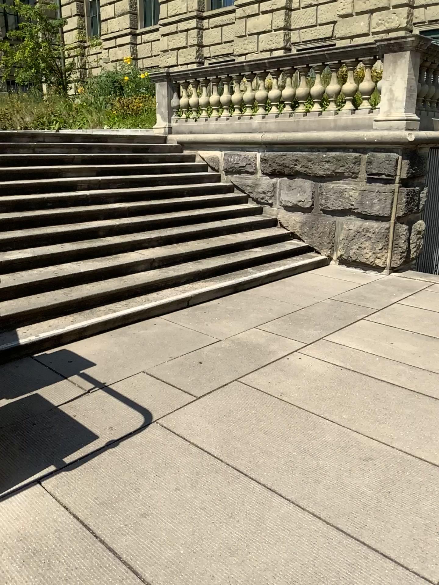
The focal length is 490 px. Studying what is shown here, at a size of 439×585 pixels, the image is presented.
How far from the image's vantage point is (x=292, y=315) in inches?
188

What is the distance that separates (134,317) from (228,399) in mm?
1825

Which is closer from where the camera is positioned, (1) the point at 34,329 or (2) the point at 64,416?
(2) the point at 64,416

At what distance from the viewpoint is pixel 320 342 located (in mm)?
4105

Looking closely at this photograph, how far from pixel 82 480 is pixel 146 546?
552mm

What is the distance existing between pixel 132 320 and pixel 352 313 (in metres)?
2.14

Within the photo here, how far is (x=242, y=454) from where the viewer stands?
2588mm

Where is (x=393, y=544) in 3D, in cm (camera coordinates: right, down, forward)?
(73, 107, 202)

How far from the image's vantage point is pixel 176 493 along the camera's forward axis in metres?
2.28

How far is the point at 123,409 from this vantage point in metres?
3.04

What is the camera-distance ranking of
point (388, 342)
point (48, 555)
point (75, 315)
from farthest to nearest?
point (75, 315) → point (388, 342) → point (48, 555)

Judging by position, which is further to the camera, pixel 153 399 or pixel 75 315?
pixel 75 315

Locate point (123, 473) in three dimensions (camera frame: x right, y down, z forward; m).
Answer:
(-0.48, 0.93, 2.43)

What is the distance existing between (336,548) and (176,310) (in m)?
3.16

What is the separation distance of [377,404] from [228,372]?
3.45 feet

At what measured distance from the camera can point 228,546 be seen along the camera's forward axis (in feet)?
6.52

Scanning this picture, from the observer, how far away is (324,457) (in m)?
2.57

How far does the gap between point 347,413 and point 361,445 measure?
34 centimetres

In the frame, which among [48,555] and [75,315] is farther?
[75,315]

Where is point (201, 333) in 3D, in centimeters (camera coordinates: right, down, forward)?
(-15, 42, 431)

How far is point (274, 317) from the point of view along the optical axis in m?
4.73

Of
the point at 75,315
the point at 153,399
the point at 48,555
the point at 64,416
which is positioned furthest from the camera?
the point at 75,315

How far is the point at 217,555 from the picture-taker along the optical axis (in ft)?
6.38
